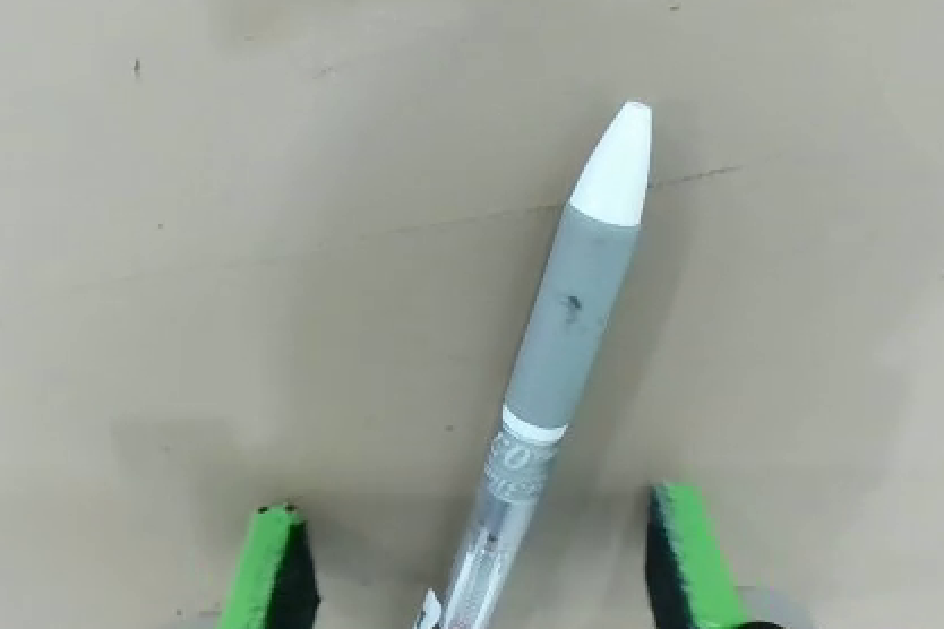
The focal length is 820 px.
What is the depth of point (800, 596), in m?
0.16
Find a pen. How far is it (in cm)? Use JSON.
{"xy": [594, 243], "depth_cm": 11.3}
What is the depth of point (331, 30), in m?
0.11
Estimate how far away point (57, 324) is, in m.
0.13
